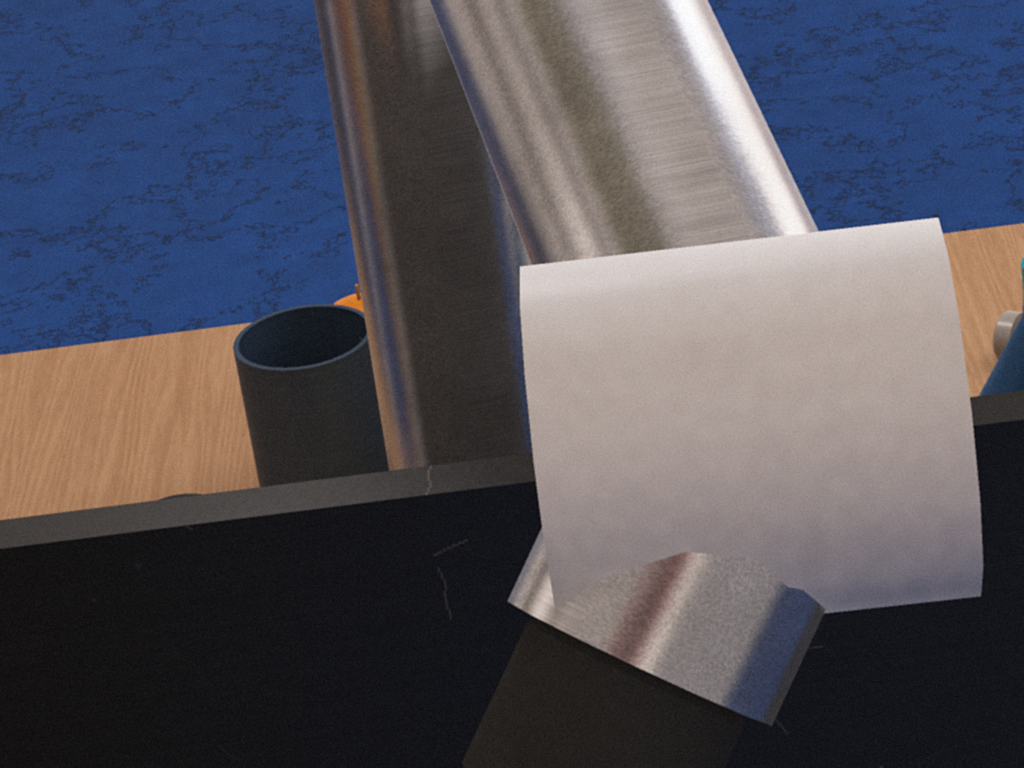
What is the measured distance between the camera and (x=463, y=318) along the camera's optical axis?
4.398ft

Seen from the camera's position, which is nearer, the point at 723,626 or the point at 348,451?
the point at 723,626

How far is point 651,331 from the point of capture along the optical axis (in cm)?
84.2

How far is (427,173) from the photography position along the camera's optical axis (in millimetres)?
1315

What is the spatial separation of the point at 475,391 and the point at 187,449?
65.7 centimetres

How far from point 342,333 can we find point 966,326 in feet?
1.279

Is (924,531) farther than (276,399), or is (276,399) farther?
(276,399)

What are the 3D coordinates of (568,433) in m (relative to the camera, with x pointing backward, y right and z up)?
(-0.835, 0.015, -0.013)

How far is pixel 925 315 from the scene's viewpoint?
0.835m

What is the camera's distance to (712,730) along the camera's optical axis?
0.858 meters

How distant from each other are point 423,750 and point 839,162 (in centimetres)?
308.9

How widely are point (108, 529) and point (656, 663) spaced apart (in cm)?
31.8

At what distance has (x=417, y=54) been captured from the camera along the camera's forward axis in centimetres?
129.5

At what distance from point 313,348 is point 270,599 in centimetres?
79.6

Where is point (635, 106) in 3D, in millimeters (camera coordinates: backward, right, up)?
(-917, 35, 78)

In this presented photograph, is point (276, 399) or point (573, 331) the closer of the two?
point (573, 331)

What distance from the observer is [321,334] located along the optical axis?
1901 millimetres

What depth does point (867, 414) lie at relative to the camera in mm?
829

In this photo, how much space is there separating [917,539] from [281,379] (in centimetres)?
101.6

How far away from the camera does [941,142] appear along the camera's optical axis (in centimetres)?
418.7

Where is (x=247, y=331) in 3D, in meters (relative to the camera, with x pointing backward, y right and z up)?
(-1.877, -0.153, 0.030)
